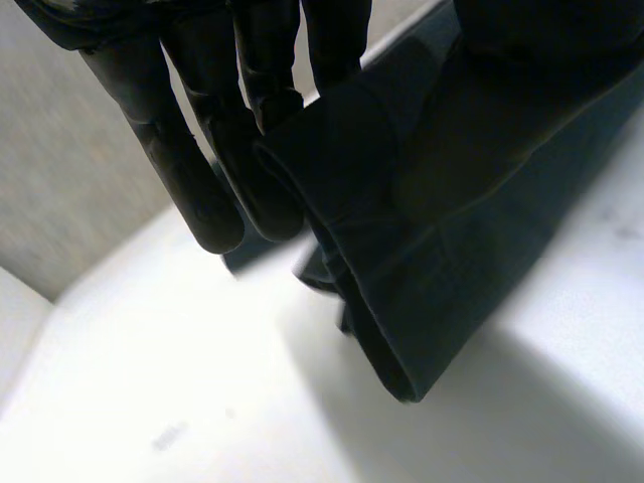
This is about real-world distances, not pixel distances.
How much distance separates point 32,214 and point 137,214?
0.551 ft

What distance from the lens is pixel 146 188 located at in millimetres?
736

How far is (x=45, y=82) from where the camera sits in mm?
629

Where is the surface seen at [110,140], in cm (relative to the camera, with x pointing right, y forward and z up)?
(-37.3, 68.9, 18.4)

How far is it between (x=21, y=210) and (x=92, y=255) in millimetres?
133

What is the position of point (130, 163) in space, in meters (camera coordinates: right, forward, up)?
(-0.349, 0.712, 0.148)

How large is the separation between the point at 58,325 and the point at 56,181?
25.4cm

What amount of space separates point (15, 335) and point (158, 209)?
30.2 cm

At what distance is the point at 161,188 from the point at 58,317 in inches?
10.96

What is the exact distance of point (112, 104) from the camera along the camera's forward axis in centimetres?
67.1

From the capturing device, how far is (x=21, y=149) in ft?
2.129

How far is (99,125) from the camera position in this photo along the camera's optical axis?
2.214ft

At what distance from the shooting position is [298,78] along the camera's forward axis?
0.766 m

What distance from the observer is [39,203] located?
68.5cm

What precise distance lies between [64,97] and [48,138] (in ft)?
0.244

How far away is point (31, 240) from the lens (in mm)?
700

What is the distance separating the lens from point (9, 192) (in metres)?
0.664

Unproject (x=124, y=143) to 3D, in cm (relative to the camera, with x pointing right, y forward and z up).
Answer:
(-35.3, 69.8, 18.1)
